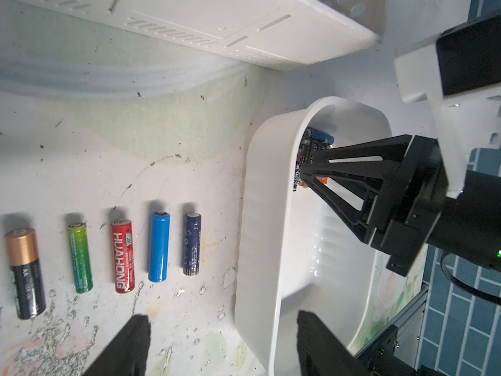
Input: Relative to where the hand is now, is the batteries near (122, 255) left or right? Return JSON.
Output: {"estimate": "left"}
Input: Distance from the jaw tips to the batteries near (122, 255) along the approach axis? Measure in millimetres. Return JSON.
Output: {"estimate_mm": 63}
